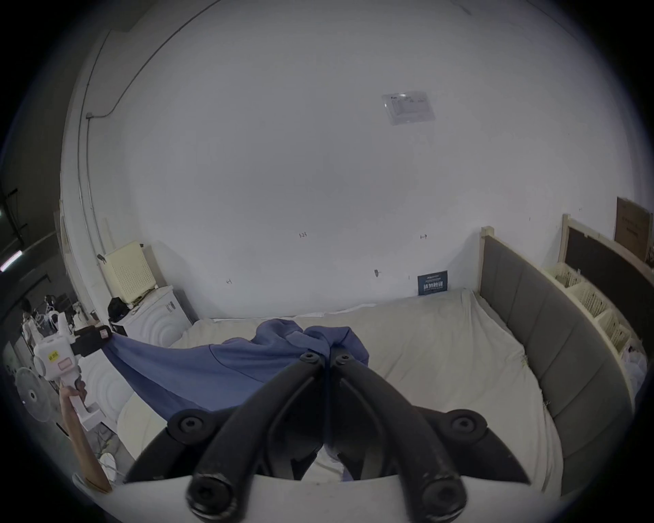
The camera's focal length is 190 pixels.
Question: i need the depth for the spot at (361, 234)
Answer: 95.3 cm.

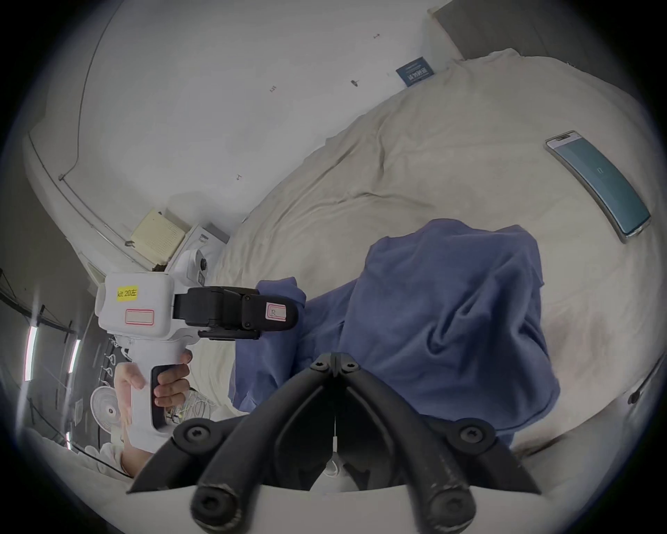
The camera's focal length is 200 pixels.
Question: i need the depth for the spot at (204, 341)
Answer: 56.7 cm.

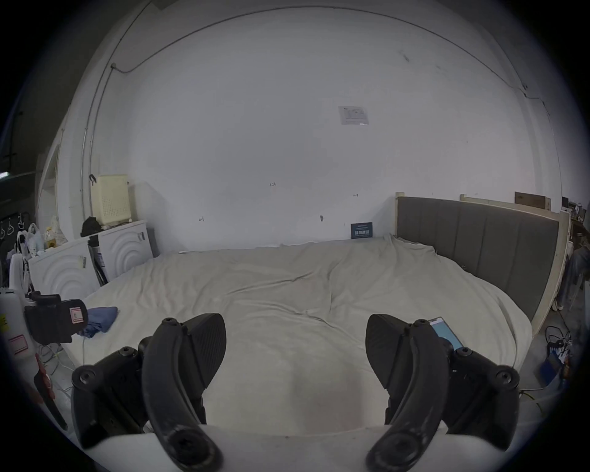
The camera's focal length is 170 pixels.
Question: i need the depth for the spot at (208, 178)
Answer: 125.5 cm.

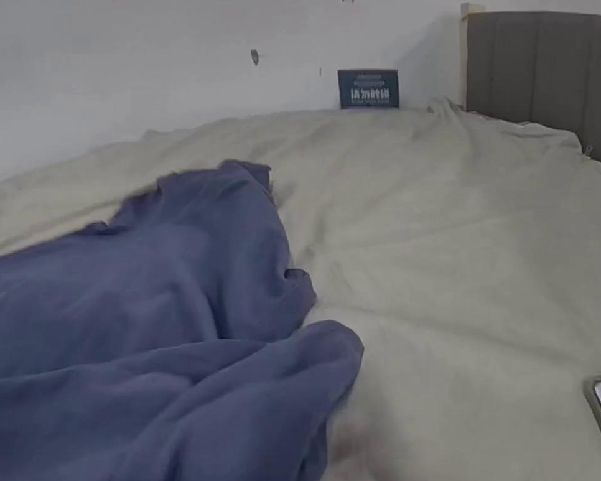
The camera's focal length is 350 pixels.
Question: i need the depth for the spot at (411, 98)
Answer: 101.3 cm.

